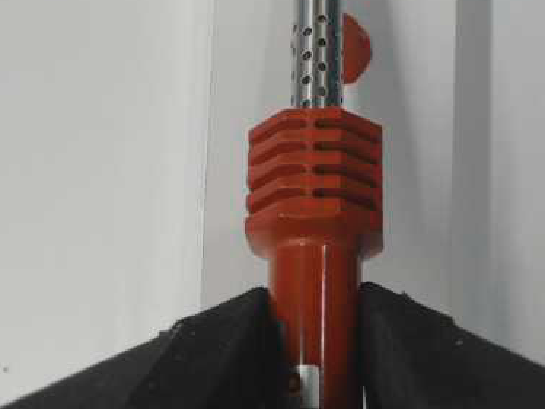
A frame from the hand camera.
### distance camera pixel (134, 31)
229 millimetres.

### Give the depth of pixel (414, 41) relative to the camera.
222 millimetres.

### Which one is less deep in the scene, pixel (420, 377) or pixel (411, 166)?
Pixel (420, 377).

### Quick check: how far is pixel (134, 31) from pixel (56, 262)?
58 millimetres.

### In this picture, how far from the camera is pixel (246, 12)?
221 millimetres.

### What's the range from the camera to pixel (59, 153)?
223 millimetres.

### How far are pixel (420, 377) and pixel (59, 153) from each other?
146 millimetres.

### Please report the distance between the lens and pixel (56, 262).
218 millimetres.

